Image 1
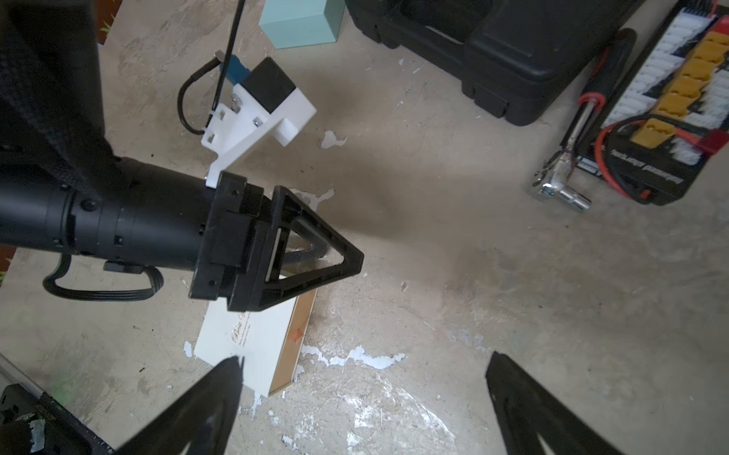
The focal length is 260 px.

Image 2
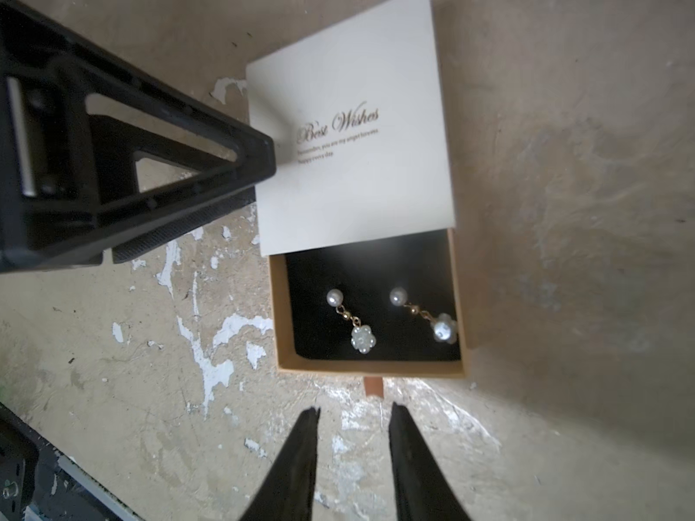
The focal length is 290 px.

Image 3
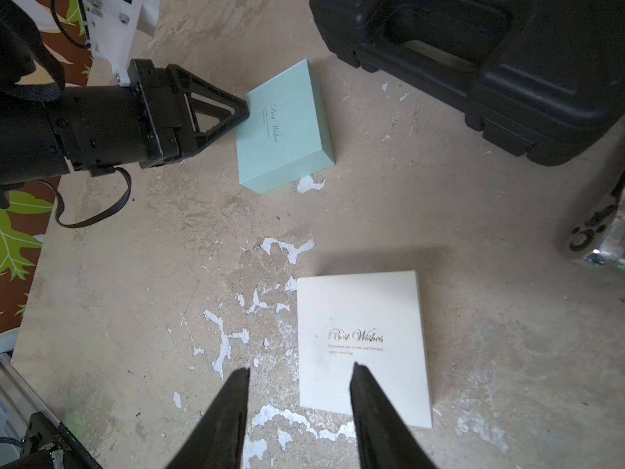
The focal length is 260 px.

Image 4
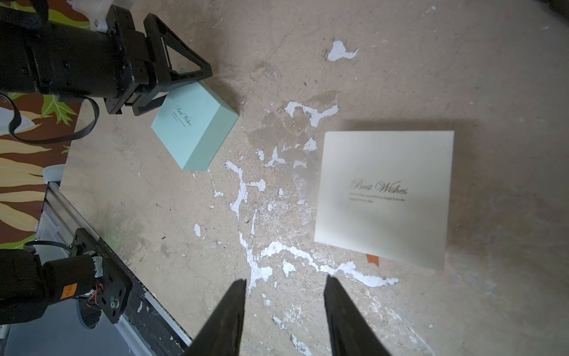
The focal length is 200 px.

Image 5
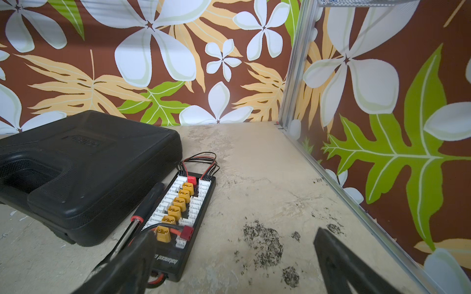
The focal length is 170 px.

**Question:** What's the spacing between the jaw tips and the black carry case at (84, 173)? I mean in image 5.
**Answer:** approx 21.2 cm

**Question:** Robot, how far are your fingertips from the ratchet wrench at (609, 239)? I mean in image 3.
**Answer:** About 18.7 cm straight-line.

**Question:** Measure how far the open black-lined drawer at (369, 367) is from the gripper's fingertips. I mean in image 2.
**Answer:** Estimated at 3.8 cm.

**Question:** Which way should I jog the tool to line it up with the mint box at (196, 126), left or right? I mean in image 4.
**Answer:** Hmm, left.

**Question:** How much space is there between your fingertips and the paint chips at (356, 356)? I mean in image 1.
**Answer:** It's 14.8 cm.

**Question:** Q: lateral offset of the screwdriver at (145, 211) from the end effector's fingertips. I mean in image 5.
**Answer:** Looks like 11.8 cm left.

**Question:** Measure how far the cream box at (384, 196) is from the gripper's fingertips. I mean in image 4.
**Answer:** Something like 10.4 cm.

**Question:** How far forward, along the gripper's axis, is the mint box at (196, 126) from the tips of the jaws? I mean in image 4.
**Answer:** 18.8 cm along the approach axis.

